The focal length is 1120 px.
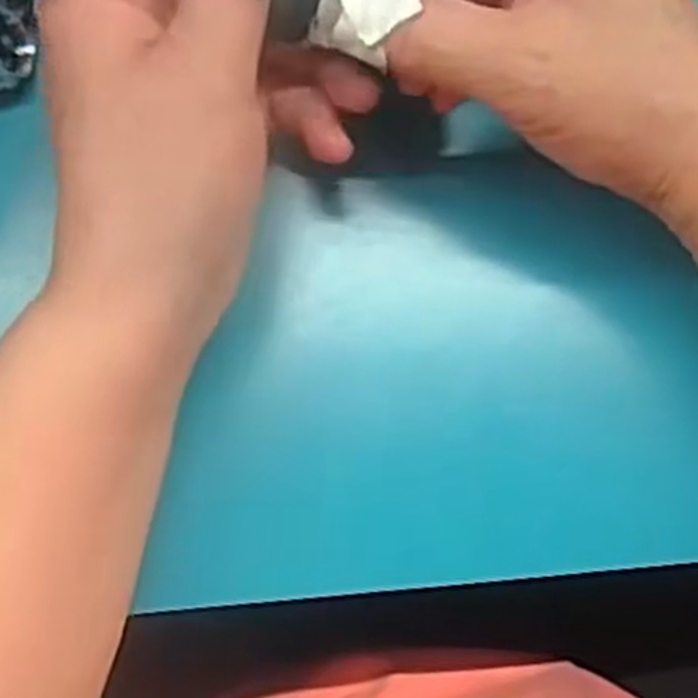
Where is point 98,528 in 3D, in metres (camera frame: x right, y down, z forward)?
(-0.067, 0.049, 0.301)

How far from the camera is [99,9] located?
0.299 metres

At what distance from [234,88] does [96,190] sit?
0.043m

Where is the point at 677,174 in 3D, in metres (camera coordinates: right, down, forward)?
(0.088, -0.046, 0.302)

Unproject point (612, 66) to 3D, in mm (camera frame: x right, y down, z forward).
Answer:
(68, -72, 293)

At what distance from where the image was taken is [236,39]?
0.298 metres

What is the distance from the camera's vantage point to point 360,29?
0.304 metres

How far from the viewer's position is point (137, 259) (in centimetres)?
28.4

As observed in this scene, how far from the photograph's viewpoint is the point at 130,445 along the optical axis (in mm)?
301

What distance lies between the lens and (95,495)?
29.7 cm

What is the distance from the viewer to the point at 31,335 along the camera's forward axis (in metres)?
0.293

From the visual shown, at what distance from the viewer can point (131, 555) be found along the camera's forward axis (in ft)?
1.043

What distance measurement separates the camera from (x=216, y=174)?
0.290 metres
